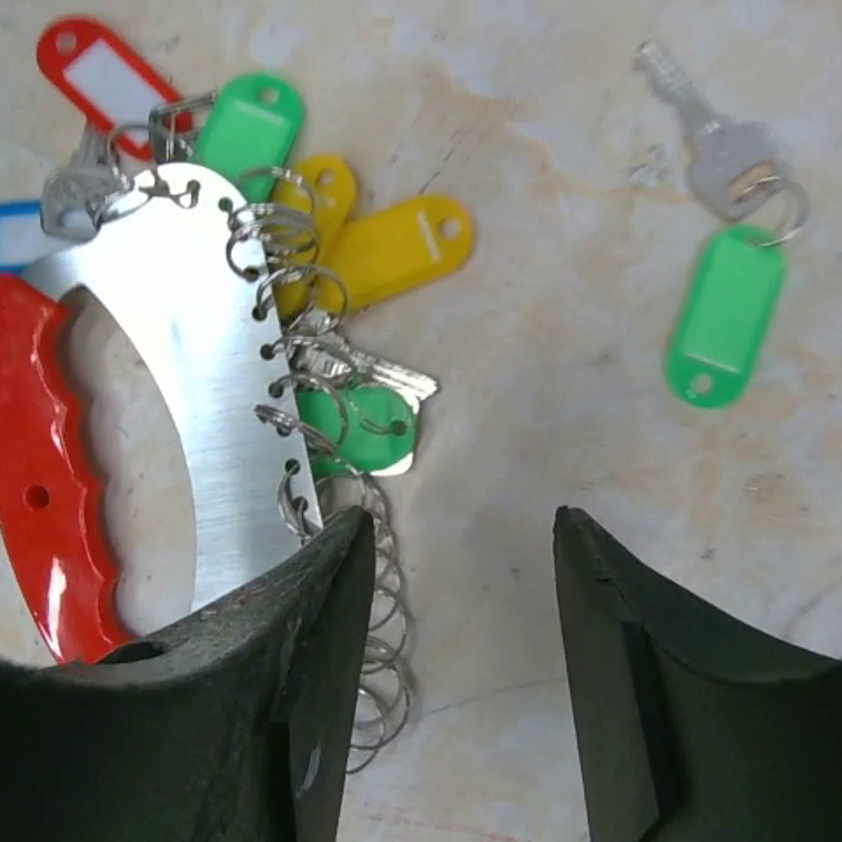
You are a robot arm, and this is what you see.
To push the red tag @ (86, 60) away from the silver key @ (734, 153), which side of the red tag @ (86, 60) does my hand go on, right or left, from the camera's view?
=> right
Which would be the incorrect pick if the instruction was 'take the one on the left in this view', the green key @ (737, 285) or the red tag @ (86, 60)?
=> the green key
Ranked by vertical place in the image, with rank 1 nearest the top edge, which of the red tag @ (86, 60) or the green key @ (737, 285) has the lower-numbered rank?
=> the red tag
